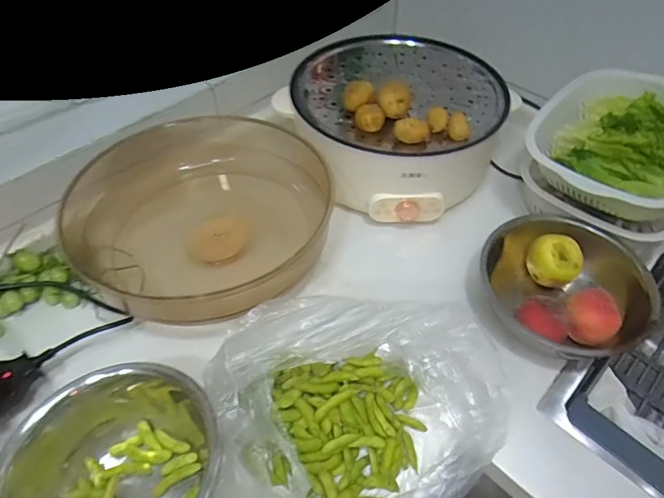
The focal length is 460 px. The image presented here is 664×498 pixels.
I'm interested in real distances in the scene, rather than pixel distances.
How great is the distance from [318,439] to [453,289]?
399 mm

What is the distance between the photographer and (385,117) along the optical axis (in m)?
0.665

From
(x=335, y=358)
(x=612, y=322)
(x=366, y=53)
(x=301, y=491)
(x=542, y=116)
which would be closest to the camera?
(x=301, y=491)

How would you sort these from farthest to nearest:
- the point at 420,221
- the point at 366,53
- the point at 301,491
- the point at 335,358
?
1. the point at 366,53
2. the point at 420,221
3. the point at 335,358
4. the point at 301,491

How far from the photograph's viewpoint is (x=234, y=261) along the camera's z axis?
738 mm

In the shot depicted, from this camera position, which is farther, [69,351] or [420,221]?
[420,221]

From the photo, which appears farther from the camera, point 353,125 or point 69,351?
point 353,125

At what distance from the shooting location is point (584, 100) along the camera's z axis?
0.684m

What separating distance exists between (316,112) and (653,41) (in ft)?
1.960

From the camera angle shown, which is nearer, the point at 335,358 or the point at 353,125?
the point at 335,358

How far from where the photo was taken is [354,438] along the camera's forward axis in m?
0.508

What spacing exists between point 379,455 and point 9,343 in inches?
19.16

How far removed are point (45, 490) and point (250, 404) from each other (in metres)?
0.209

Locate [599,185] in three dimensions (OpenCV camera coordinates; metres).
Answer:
(0.342, -0.081, 0.571)

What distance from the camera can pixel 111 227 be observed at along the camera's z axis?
0.681 metres

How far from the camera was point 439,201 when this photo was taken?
2.299 ft

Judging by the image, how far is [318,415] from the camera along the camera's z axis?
517 mm

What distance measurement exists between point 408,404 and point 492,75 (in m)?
0.545

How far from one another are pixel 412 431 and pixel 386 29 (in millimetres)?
802

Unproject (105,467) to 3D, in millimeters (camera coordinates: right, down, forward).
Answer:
(-247, 239, 528)

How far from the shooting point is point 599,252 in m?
0.633

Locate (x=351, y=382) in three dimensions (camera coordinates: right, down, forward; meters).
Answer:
(0.024, 0.159, 0.553)

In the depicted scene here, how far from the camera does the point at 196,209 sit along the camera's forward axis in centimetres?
71.9
